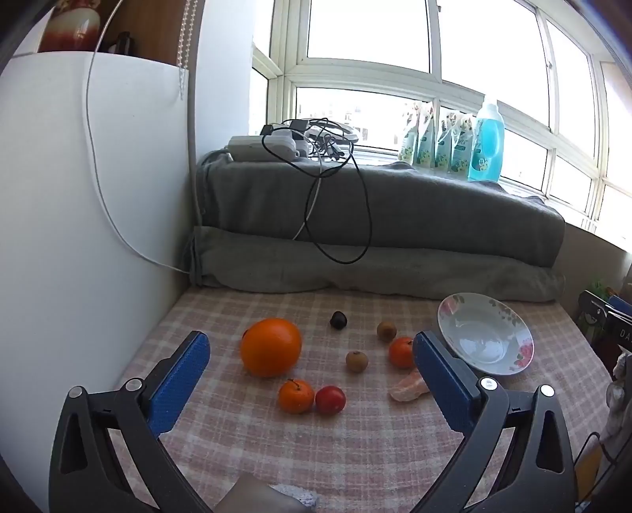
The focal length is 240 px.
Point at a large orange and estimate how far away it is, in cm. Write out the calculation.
Pixel: (271, 346)
Endpoints: (240, 347), (301, 347)
Apparent size = 301 − 240 = 61 px
Actual size ≈ 6.6 cm
Depth = focal length × actual size ÷ apparent size = 240 × 6.6 ÷ 61 = 26.0 cm
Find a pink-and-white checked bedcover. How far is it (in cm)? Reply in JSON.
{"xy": [374, 456], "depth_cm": 17.2}
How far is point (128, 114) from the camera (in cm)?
20.2
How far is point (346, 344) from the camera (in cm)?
31.1
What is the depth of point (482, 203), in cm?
35.7
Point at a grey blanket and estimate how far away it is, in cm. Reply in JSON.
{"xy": [418, 210], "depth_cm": 38.0}
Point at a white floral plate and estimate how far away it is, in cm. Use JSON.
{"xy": [486, 334], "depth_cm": 30.4}
